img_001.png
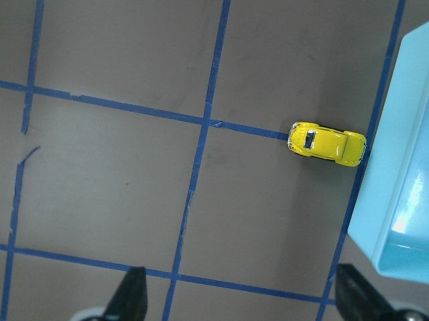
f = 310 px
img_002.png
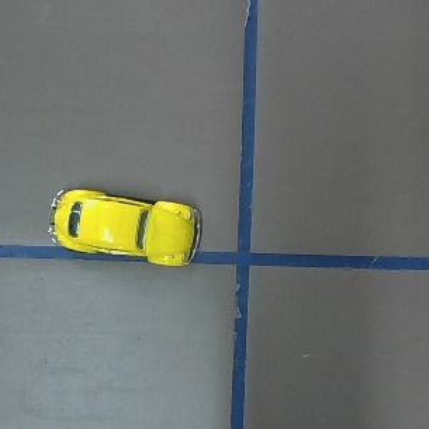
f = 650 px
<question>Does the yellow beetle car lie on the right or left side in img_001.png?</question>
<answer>right</answer>
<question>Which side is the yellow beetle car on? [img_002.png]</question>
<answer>left</answer>
